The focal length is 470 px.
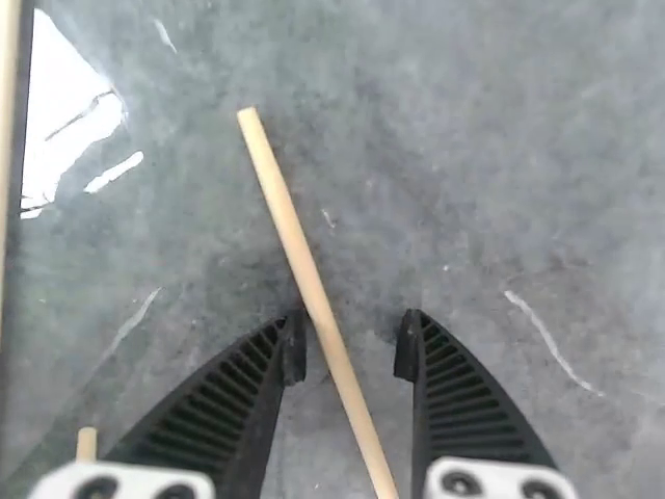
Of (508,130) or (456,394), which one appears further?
(508,130)

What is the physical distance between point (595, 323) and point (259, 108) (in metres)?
0.105

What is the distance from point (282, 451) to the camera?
13.0 cm

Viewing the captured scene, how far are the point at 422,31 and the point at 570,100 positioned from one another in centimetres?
4.0

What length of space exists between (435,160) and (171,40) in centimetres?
6.6

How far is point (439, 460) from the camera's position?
0.080m

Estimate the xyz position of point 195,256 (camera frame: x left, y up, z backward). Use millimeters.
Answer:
(36, -2, -115)

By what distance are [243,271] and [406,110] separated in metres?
0.056

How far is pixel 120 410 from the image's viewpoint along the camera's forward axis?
0.401ft

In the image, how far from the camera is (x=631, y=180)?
0.121 m

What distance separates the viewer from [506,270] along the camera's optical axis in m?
0.123

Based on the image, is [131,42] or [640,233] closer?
[131,42]

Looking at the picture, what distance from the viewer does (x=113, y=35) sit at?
0.336 ft

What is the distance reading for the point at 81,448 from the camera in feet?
0.399

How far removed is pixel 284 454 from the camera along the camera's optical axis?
0.427 feet

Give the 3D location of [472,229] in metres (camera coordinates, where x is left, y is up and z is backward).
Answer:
(-0.033, 0.005, -0.120)

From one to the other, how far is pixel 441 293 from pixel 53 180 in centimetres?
9.7

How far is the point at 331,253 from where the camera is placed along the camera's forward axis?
4.64 inches

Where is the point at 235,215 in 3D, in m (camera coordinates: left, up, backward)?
(0.026, 0.008, -0.114)

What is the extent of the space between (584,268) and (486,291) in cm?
2.7
